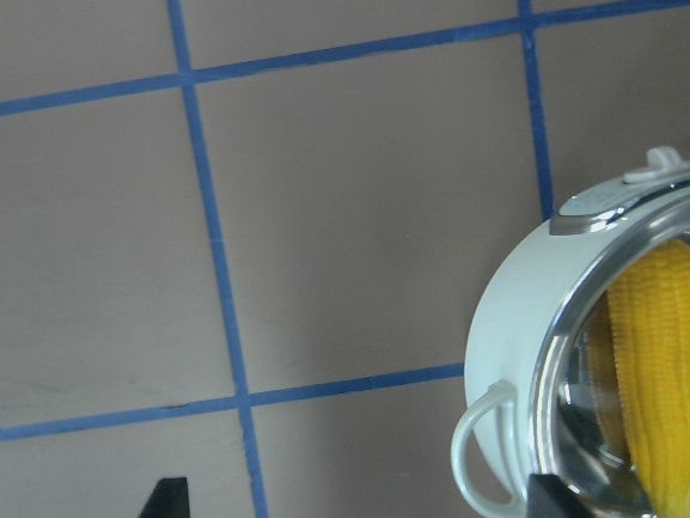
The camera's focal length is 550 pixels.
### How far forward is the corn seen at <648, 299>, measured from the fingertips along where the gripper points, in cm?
15 centimetres

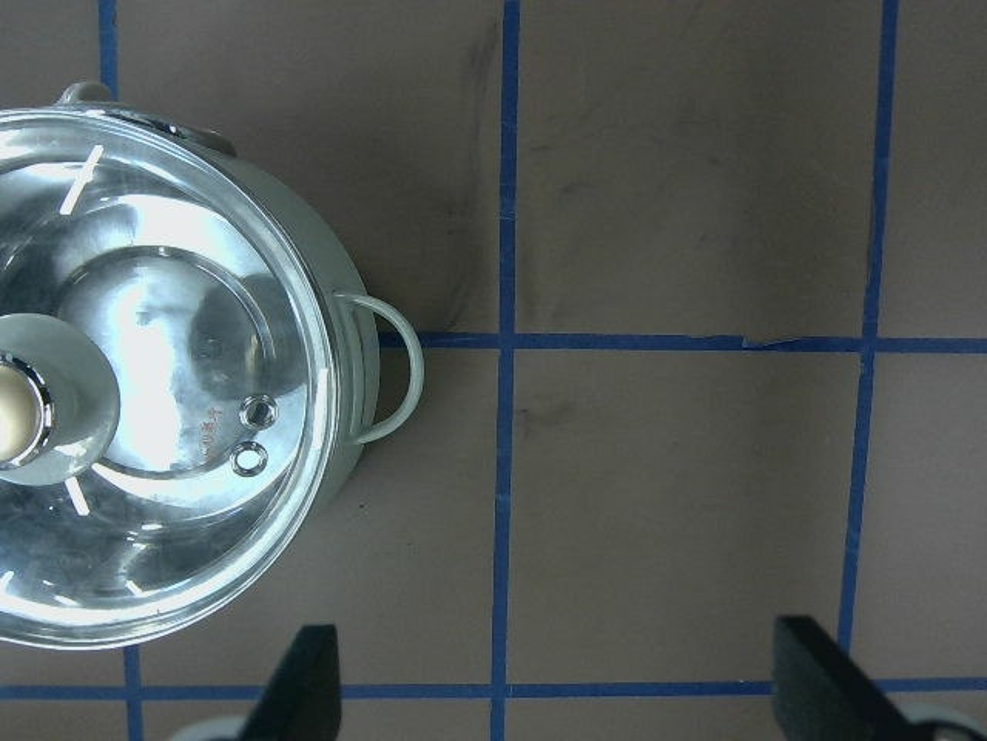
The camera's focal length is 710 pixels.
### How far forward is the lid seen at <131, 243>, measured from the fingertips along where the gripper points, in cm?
24 centimetres

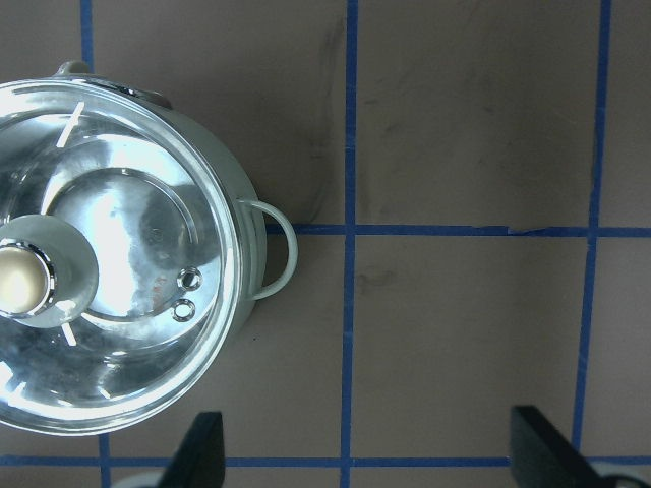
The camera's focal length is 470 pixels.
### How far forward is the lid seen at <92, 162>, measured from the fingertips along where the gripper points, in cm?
24 centimetres

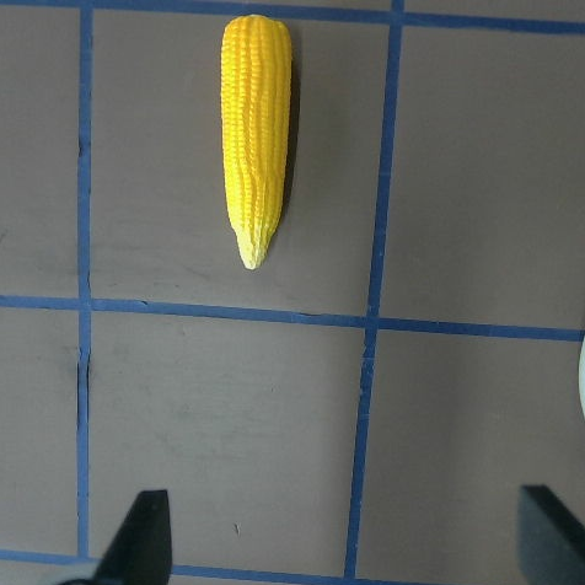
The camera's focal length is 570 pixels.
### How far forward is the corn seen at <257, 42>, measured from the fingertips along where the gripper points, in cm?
27 centimetres

